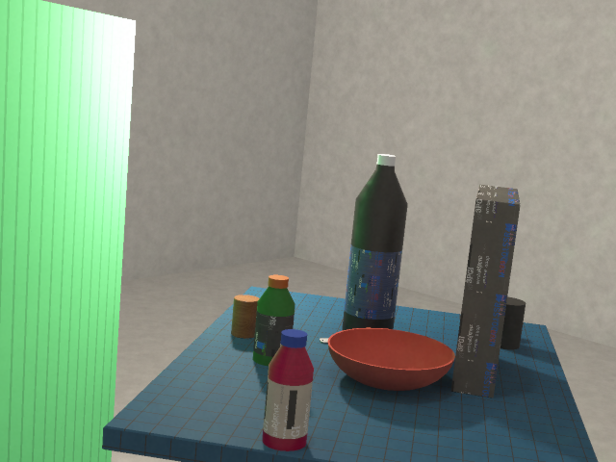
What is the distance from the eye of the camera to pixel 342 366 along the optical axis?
1183 mm

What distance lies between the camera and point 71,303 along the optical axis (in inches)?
60.49

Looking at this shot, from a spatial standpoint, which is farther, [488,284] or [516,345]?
[516,345]

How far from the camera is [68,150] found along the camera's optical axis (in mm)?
1449

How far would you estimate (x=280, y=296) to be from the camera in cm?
124.2

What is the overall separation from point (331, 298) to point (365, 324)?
0.265 meters

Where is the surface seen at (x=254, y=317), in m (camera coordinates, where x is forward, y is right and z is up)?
(1.370, -0.086, -0.140)

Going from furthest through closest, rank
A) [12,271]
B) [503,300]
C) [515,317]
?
[515,317], [12,271], [503,300]

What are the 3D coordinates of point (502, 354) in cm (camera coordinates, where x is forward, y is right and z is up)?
(140.8, 32.8, -20.8)

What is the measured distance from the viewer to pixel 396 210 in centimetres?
137.5

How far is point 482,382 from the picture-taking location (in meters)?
1.200

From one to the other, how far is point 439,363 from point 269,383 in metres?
0.367

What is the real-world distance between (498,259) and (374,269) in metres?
0.270

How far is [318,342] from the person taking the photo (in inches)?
54.55

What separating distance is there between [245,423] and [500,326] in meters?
0.390

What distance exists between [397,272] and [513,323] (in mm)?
222

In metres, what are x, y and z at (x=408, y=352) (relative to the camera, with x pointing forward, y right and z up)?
(1.299, 0.156, -0.189)

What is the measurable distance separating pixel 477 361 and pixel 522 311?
27.1cm

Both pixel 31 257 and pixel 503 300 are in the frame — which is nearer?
pixel 503 300

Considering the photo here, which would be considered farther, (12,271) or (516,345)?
(516,345)

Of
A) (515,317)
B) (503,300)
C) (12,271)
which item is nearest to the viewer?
(503,300)

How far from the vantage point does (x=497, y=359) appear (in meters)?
1.190

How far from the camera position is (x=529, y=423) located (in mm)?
1122
